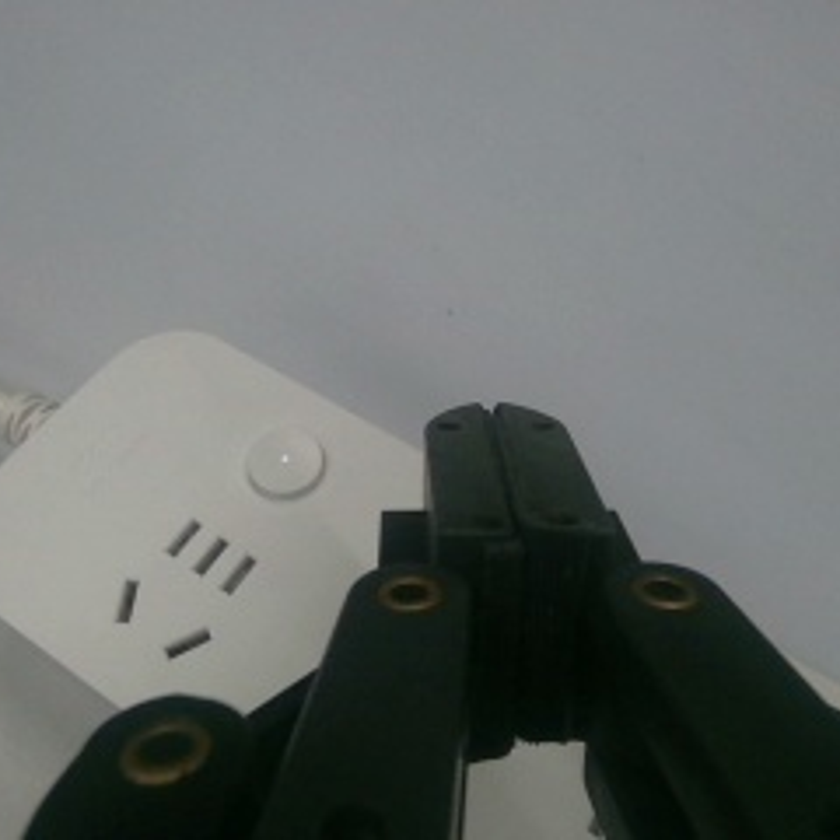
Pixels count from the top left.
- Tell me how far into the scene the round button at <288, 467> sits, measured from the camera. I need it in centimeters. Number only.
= 14.4
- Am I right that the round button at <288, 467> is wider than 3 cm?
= no
